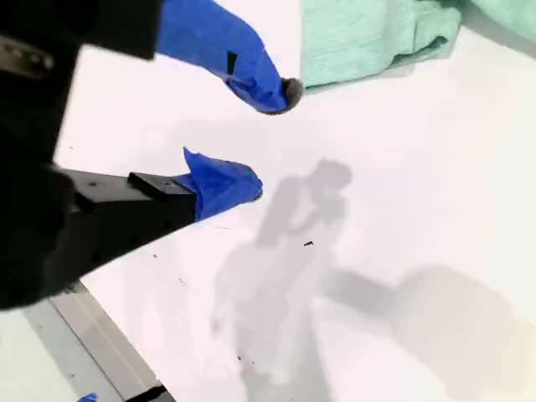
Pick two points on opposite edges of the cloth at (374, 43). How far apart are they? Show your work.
Physical span ≈ 5.1 cm
Endpoints: (303, 43), (446, 43)
Apparent span = 446 − 303 = 143 px
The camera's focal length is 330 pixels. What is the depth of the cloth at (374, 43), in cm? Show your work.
Depth = focal length × physical span / apparent span = 330 × 5.1 / 143 = 11.8 cm
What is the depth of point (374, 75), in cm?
11.6
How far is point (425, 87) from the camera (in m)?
0.106
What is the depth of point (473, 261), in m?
0.097
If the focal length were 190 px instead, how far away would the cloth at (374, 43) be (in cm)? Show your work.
Depth = focal length × physical span / apparent span = 190 × 5.1 / 143 = 6.8 cm
